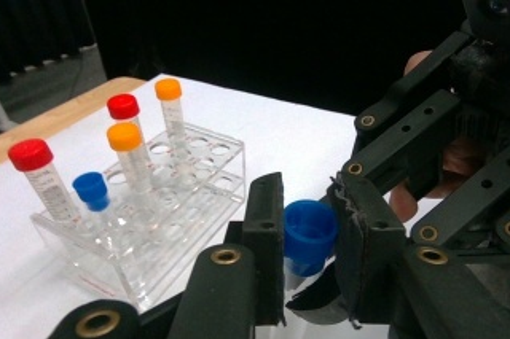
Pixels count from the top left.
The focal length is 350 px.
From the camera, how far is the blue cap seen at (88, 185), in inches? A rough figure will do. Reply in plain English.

From where the picture was taken, the blue cap seen at (88, 185) is about 8 in away.

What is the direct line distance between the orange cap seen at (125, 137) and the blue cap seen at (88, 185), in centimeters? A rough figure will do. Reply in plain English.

A straight line from the orange cap seen at (125, 137) to the blue cap seen at (88, 185) would be 5 cm long.

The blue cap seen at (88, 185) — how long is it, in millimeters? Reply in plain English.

The estimate for the length of the blue cap seen at (88, 185) is 23 mm.

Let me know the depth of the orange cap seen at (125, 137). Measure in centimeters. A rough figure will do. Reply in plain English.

Relative to the camera, the orange cap seen at (125, 137) sits at a depth of 23 cm.

